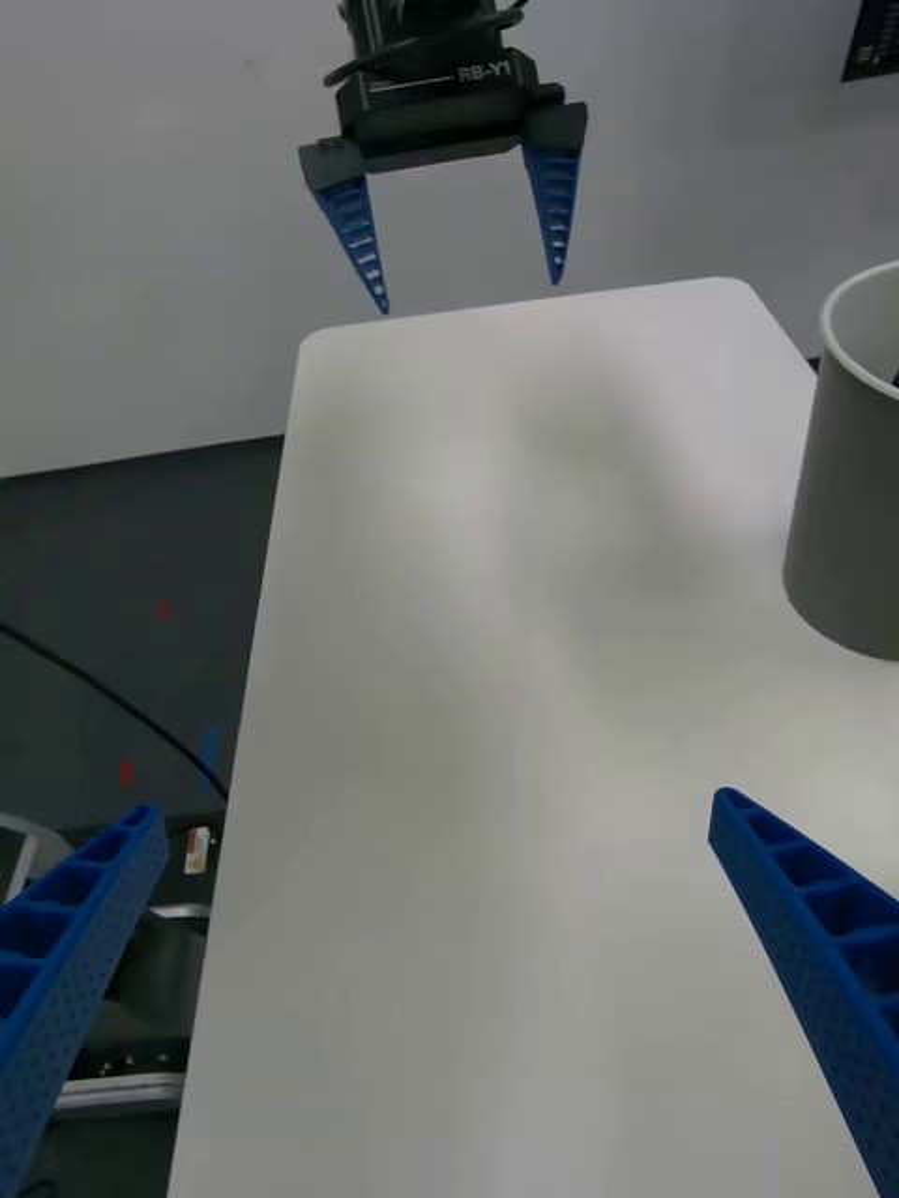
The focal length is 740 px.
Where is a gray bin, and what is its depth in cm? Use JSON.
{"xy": [853, 467], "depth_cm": 46.8}
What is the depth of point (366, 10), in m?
0.413
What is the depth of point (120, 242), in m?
1.671
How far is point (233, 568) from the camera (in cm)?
180.7
